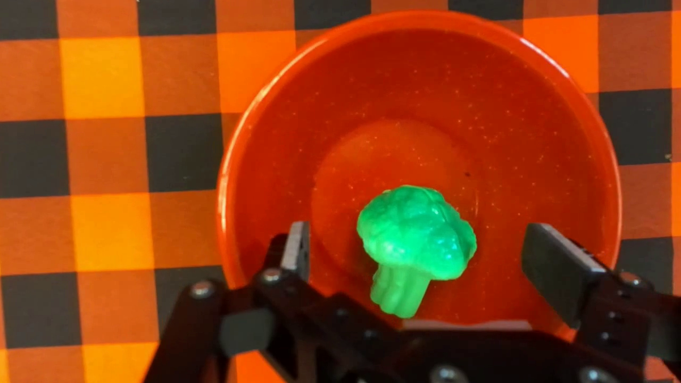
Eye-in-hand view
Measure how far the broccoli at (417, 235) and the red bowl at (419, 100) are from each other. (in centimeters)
Around 7.3 cm, point to point.

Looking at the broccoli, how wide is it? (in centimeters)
I'd put it at 4.6 cm.

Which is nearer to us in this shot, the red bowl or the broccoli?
I'd say the broccoli.

